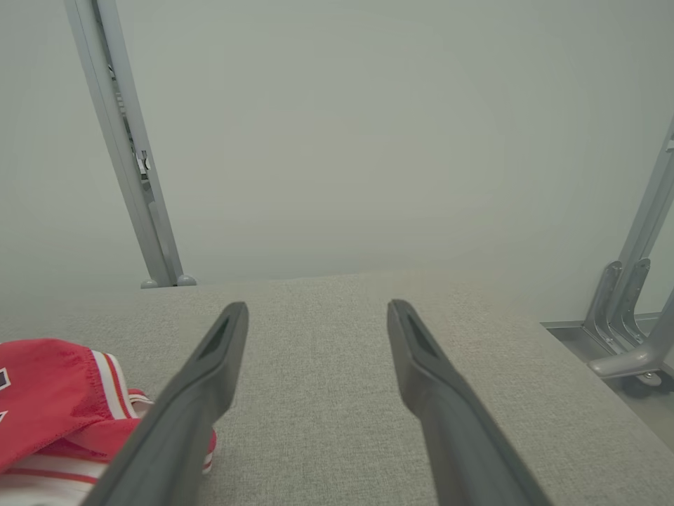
Need to know the nearer one: the spot at 501,320 or the jersey at 4,400. Return JSON. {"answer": "jersey at 4,400"}
Give me the range from the camera to the spot at 316,459. Use millimetres. Return JSON. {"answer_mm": 219}
How much distance separates the camera from the spot at 286,385? Use millimetres. Return JSON. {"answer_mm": 275}
What's the z-distance of the spot at 114,154 from the camera? Use millimetres. Return JSON. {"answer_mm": 592}
